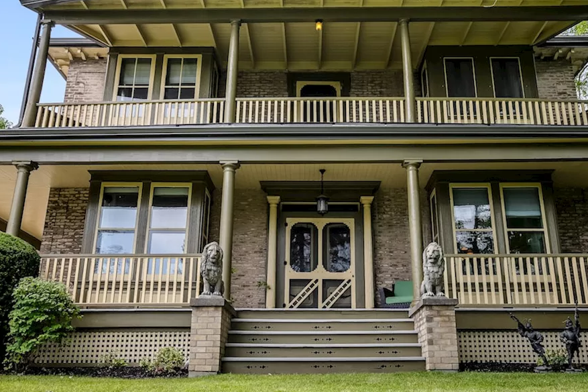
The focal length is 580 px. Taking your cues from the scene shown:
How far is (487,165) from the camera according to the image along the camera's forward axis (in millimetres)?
11636

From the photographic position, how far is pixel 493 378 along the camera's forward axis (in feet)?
23.5

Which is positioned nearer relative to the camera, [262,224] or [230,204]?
[230,204]

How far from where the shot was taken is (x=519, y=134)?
1028 centimetres

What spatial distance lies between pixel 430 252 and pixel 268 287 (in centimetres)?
447

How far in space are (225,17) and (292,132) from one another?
10.2ft

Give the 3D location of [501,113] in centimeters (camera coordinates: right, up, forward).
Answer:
(419, 167, 1167)

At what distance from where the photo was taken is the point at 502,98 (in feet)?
38.8

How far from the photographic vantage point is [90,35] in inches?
506

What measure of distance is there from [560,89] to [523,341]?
22.1 ft

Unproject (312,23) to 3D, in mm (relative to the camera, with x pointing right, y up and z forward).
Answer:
(399, 3633, 12240)

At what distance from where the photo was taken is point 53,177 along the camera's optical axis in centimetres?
1244

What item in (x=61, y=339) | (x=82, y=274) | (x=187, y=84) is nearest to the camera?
(x=61, y=339)

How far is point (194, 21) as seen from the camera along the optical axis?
11.7 metres

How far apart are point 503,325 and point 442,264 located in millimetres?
1571

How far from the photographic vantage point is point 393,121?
477 inches

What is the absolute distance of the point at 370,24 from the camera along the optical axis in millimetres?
12117

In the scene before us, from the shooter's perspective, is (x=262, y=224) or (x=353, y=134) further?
(x=262, y=224)

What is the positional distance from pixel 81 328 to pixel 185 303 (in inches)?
68.8

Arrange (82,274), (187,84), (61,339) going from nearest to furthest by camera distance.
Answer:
(61,339) → (82,274) → (187,84)

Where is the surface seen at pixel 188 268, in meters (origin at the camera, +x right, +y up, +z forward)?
(-2.00, -1.36, 11.19)

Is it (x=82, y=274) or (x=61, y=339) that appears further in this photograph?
(x=82, y=274)

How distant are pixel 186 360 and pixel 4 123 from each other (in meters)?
23.7
